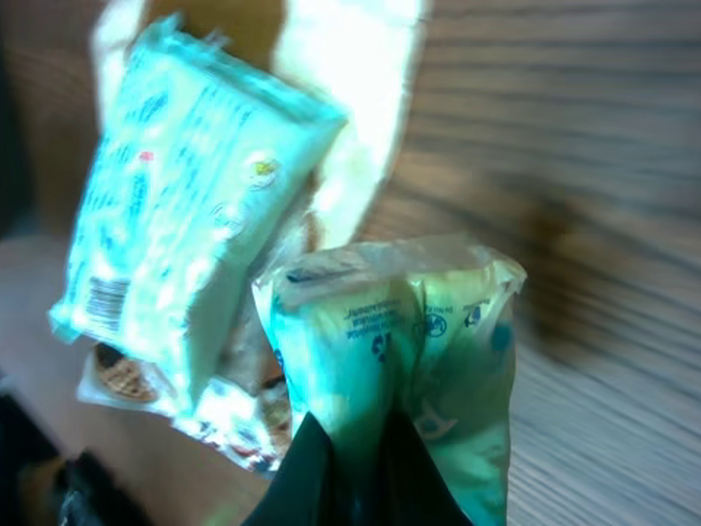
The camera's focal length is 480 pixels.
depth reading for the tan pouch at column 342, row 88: 14.6 centimetres
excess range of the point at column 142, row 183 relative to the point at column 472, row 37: 3.2 centimetres
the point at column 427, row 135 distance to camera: 14.2 centimetres
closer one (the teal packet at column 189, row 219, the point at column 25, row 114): the teal packet at column 189, row 219
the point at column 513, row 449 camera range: 15.4 centimetres
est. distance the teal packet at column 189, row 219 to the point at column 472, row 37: 9.9 centimetres
